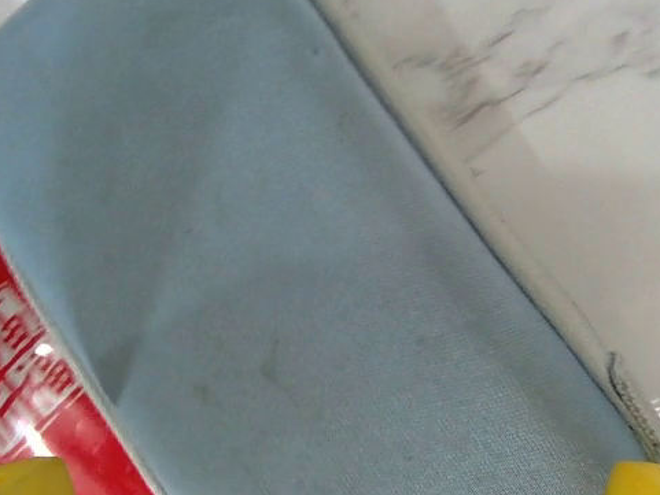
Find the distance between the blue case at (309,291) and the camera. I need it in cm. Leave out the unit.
9.6
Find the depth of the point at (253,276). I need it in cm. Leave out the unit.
9.8
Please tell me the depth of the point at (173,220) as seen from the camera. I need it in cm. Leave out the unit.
10.0
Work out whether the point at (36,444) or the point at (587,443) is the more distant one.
point at (36,444)
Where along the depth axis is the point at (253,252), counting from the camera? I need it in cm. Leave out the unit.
9.8
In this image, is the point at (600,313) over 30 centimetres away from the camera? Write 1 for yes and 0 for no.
0
